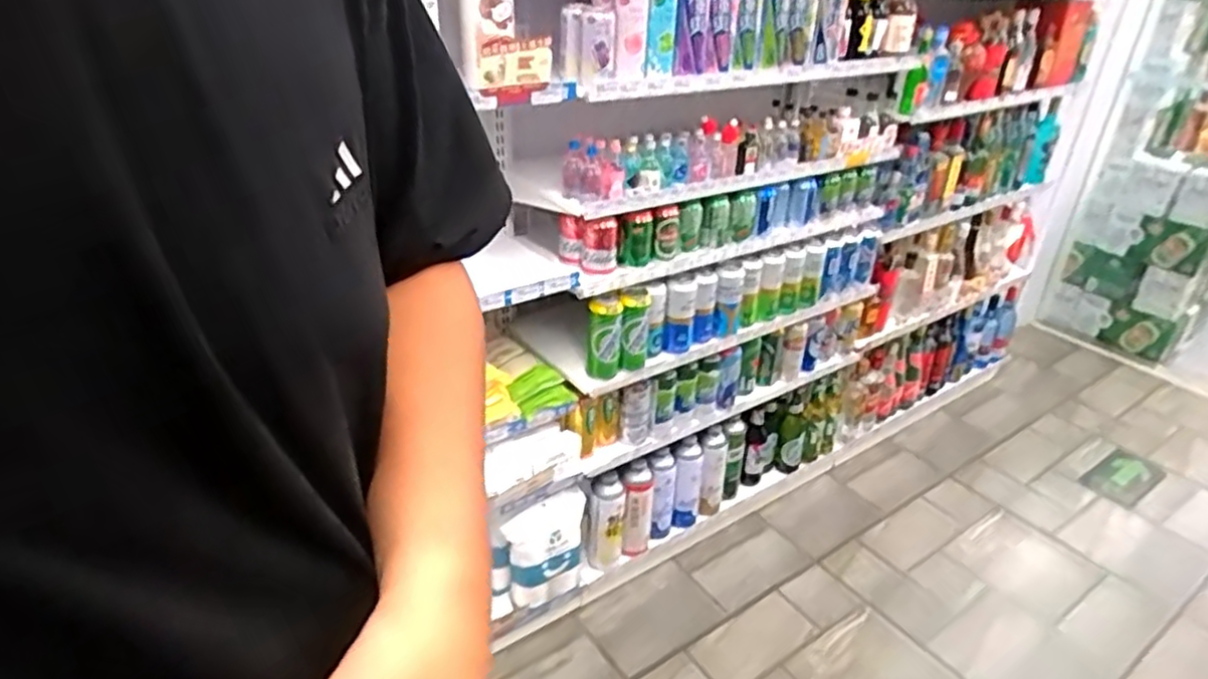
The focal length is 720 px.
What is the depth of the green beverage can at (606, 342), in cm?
139.6
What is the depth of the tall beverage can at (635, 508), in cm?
163.2
